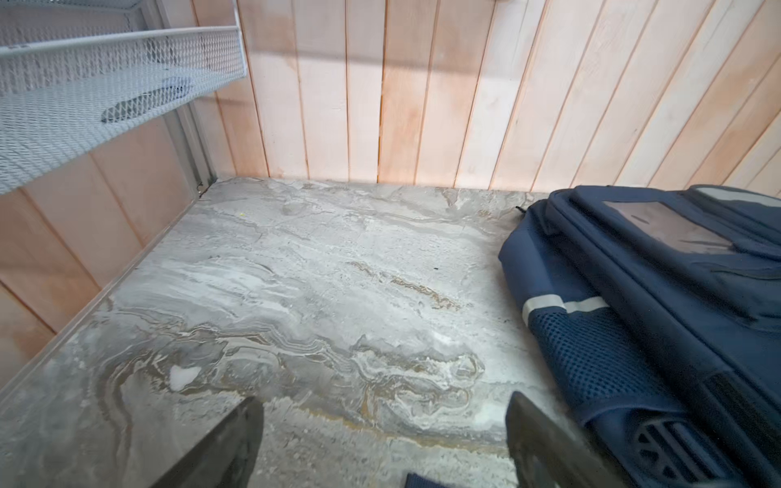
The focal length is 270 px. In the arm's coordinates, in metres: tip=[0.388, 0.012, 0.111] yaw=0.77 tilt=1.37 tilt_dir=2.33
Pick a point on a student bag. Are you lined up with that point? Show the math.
Student bag: pixel (655, 316)
Spot straight below the gripper: below the image
Error right in the image ≈ 0.174 m
Error up in the image ≈ 0.066 m
Image right, in the arm's axes = (cos(yaw), sin(yaw)) = (cos(0.77), sin(0.77)) = (0.718, 0.696)
Image up, in the arm's axes = (-sin(yaw), cos(yaw)) = (-0.696, 0.718)
Move = error right × image right + error up × image up = 0.174 × (0.718, 0.696) + 0.066 × (-0.696, 0.718) = (0.079, 0.168) m
New position = tip + move = (0.388, 0.012) + (0.079, 0.168) = (0.467, 0.180) m
Distance to move = √(0.079² + 0.168²) = 0.186 m
Lined up (within 0.02 m)? 0.186 ≥ 0.02, so no
